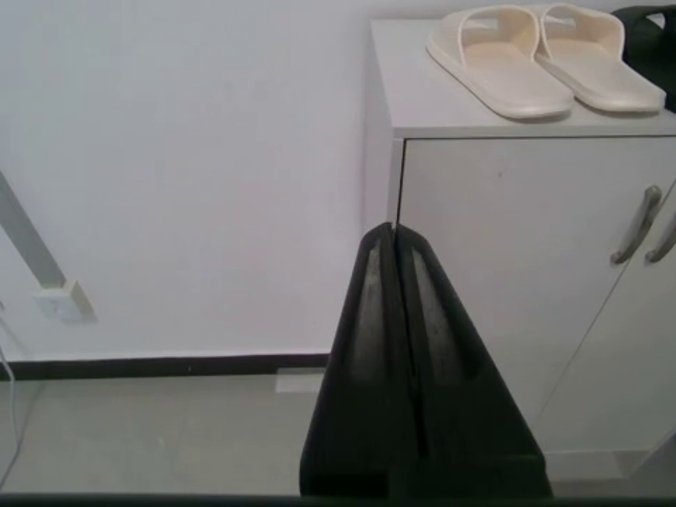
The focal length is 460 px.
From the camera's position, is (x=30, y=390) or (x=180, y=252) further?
(x=30, y=390)

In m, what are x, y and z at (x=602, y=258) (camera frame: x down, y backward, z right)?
(0.004, -0.400, 0.235)

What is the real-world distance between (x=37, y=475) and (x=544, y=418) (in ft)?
2.740

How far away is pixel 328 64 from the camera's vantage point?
0.528 metres

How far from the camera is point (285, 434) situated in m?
0.845

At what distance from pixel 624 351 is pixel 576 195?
0.842 ft

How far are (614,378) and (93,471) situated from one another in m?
0.834

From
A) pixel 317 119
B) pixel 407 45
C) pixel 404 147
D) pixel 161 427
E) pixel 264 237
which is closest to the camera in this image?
pixel 404 147

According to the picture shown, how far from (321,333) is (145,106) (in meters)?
0.481

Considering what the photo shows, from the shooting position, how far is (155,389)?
35.43 inches

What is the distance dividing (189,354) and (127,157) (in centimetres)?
42.6

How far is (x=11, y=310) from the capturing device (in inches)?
31.15

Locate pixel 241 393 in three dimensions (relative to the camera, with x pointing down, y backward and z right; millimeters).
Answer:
(272, -896, -188)

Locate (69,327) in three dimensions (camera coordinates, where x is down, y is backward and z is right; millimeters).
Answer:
(131, -826, -476)

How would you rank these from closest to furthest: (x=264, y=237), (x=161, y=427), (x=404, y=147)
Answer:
(x=404, y=147) < (x=264, y=237) < (x=161, y=427)

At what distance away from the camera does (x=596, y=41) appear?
1.250 feet

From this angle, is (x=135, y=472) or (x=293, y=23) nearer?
(x=293, y=23)

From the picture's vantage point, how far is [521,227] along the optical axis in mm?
370

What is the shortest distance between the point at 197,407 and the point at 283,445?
0.182m

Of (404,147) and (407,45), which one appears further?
(407,45)

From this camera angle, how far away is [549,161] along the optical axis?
12.97 inches

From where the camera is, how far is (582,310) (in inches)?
17.67

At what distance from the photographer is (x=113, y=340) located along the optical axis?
851 millimetres
